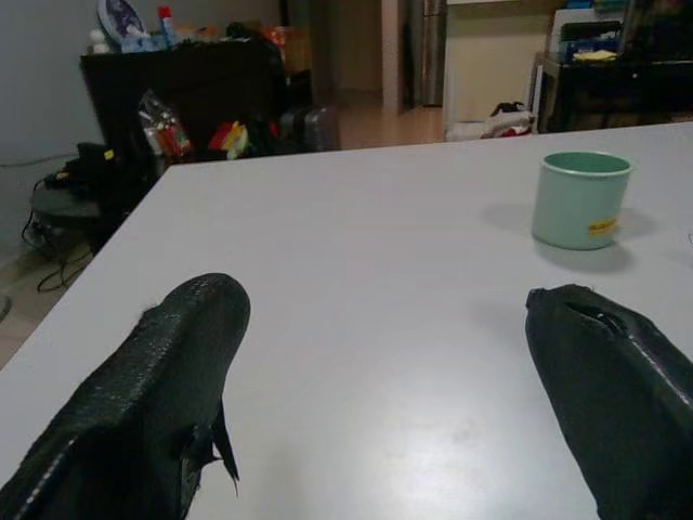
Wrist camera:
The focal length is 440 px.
3D dist the surface at (565, 349) to the surface at (122, 360) (inches) ... 3.1
measured depth of the surface at (642, 356) (inches) ... 2.6
the surface at (618, 362) → the surface at (271, 472) length (inches) ... 7.8
depth excess of the surface at (565, 349) over the surface at (122, 360) (inches) ... 0.8
